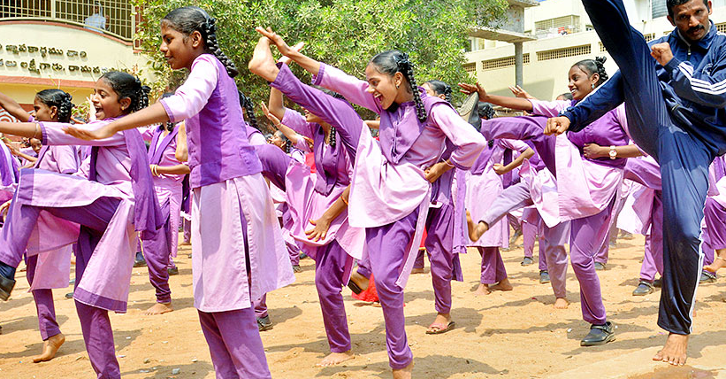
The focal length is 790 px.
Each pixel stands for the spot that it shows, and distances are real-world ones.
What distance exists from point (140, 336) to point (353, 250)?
2.44 meters

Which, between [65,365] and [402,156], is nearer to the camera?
[402,156]

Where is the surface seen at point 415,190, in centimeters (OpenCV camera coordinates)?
(30, 1, 449)

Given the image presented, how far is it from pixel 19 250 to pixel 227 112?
1.83m

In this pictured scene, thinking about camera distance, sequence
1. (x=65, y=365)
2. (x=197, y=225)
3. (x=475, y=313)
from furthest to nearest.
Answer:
(x=475, y=313) > (x=65, y=365) > (x=197, y=225)

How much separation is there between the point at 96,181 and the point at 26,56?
17.3 metres

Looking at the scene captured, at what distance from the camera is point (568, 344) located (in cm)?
557

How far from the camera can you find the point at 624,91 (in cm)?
474

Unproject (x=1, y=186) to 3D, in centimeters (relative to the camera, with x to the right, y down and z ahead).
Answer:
(-305, -3, 690)

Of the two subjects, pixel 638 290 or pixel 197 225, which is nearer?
pixel 197 225

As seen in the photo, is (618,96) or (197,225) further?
(618,96)

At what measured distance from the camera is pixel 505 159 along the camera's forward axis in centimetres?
905

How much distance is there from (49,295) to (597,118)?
3794mm

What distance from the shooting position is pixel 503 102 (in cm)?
516

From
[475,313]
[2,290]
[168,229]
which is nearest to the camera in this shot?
[2,290]

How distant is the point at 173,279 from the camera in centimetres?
982

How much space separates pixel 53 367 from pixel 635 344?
3969 mm

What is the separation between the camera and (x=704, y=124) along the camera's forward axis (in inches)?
181

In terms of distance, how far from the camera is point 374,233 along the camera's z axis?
4509 millimetres

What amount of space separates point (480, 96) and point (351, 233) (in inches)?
48.4

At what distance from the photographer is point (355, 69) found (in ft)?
54.2

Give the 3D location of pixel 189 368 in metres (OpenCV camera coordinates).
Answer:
(-1.12, 1.17, 5.25)

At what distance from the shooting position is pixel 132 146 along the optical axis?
482cm
